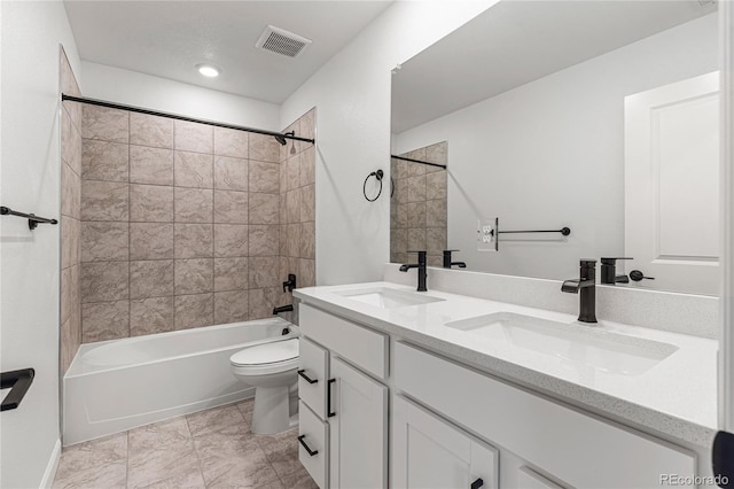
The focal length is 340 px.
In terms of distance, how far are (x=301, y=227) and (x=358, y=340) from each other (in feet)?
6.41

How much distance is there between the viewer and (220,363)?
252cm

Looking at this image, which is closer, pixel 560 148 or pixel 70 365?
pixel 560 148

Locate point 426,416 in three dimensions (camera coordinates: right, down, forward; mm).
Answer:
(154, 448, 885)

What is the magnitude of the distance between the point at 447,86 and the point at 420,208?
1.94 feet

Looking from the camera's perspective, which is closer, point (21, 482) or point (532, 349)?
point (532, 349)

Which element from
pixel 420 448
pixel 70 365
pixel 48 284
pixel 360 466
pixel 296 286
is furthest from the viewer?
pixel 296 286

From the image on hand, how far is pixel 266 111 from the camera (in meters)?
3.38

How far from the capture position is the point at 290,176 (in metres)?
3.19

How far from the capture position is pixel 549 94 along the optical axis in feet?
3.96

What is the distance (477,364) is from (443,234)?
941mm

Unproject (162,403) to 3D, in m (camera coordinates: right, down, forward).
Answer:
(-1.39, 1.08, 2.30)

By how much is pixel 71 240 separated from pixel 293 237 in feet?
5.09

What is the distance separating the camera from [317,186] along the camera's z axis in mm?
2723

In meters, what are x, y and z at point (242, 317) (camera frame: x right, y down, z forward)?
(-1.19, 0.70, 3.25)

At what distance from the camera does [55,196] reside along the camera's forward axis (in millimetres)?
1847

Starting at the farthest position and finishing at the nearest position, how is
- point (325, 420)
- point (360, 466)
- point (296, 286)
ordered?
1. point (296, 286)
2. point (325, 420)
3. point (360, 466)

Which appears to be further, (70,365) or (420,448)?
(70,365)

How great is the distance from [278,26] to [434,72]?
116 cm

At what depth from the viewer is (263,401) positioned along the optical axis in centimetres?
215

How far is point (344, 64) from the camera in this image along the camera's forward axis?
2.33 metres

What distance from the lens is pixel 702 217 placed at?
846 millimetres

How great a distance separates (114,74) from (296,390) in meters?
2.84
